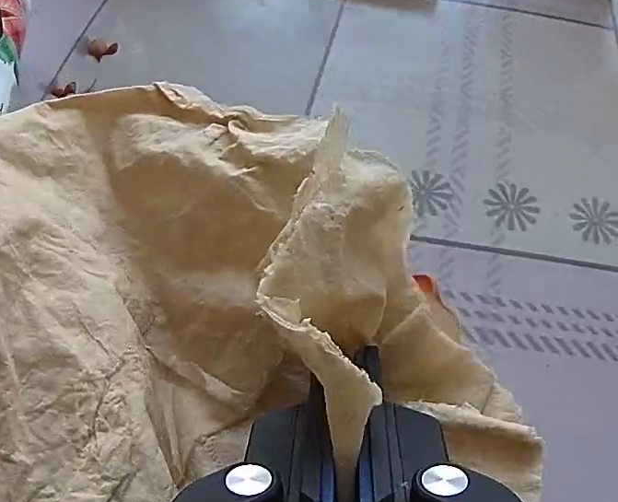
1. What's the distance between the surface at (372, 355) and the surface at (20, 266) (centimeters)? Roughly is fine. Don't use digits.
eight centimetres
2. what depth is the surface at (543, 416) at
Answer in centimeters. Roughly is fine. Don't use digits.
twelve centimetres
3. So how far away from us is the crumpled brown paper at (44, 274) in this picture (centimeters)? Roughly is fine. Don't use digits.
twelve centimetres
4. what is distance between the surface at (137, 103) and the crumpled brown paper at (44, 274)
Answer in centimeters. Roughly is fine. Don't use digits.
five centimetres
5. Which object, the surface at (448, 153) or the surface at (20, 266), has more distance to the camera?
the surface at (448, 153)
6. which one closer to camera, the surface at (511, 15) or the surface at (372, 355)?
the surface at (372, 355)
